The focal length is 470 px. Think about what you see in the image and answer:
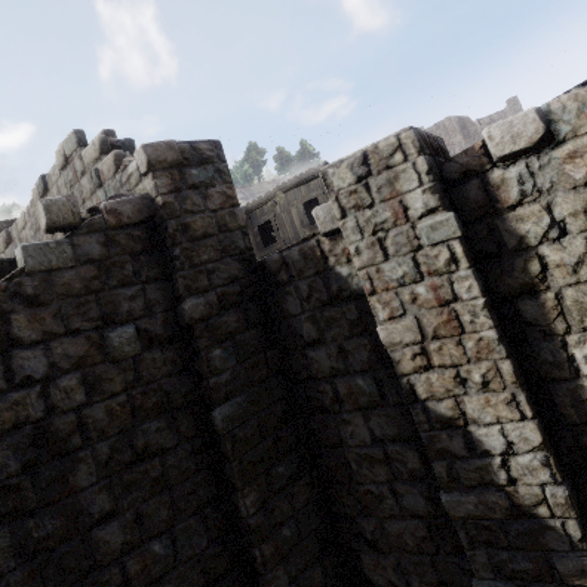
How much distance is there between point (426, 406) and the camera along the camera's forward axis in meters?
5.61

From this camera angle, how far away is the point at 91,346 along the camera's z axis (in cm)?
581

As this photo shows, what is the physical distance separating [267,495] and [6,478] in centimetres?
304

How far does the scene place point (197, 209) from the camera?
22.0 feet

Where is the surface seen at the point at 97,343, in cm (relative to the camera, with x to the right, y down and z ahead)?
(-234, 55, 586)

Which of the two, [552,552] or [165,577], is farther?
[165,577]

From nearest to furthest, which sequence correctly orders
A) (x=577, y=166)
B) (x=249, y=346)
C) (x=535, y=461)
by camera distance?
(x=577, y=166) < (x=535, y=461) < (x=249, y=346)

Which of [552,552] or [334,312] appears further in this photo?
[334,312]

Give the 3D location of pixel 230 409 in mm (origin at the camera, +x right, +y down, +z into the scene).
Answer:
(-811, 1455, 6431)

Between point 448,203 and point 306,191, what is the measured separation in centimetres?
1268

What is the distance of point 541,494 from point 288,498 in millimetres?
3172

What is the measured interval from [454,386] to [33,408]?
15.0 ft

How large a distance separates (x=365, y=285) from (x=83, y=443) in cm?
365

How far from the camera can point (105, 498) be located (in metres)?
5.66

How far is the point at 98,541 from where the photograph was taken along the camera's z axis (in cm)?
555

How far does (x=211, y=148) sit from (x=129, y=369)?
3365 millimetres

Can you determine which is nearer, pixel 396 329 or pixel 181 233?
pixel 396 329

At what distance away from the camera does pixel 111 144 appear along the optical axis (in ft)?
27.0

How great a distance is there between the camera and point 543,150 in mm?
4748

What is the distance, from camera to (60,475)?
542 cm

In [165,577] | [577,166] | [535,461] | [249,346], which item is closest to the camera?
[577,166]

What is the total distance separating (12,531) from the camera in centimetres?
509

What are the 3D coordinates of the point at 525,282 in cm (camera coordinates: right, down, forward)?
(252, -15, 512)
